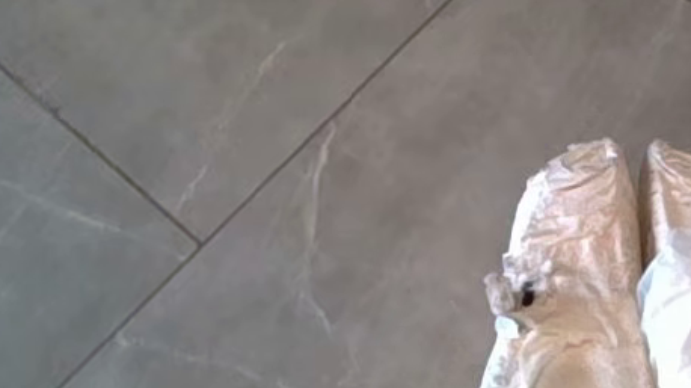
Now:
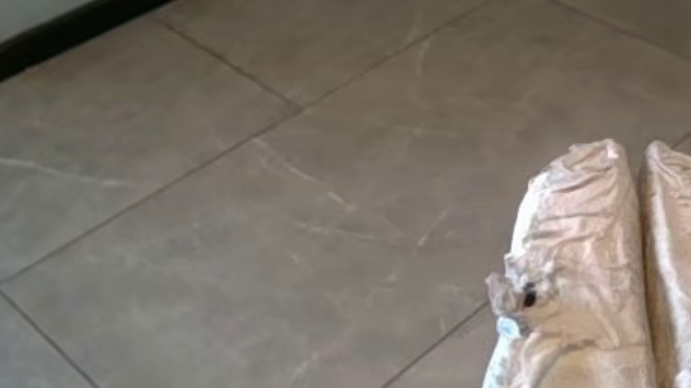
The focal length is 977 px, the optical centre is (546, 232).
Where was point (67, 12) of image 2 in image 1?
out of view
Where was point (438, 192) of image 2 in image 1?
out of view
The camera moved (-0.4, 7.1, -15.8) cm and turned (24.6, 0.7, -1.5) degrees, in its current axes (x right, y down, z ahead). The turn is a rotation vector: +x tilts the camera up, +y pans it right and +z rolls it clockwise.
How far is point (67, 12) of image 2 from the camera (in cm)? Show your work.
Same point in image 1: out of view, so can't triangulate
Depth ≈ 135.3 cm
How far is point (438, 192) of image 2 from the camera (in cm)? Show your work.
Same point in image 1: out of view, so can't triangulate
Depth ≈ 114.0 cm
